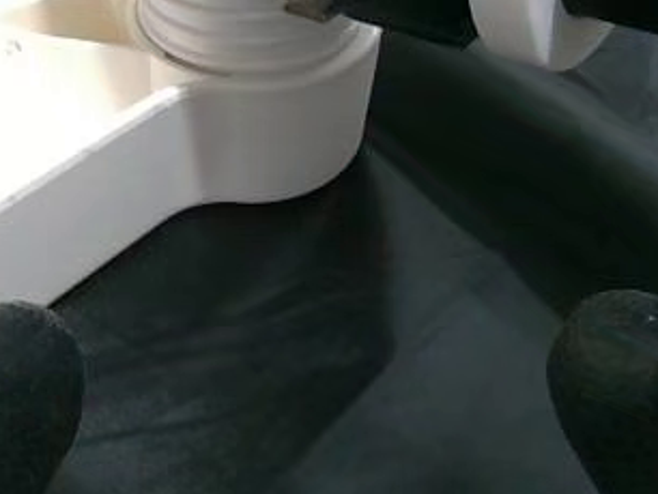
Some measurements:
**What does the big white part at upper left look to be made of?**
It looks like smooth, hard plastic.

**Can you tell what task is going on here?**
Not for certain, but the open gripper seems to be working near a white part with a ribbed round piece.

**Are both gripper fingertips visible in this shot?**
Yes, one shows at the lower left and one at the lower right.

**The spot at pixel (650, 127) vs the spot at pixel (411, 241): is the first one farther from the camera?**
Yep

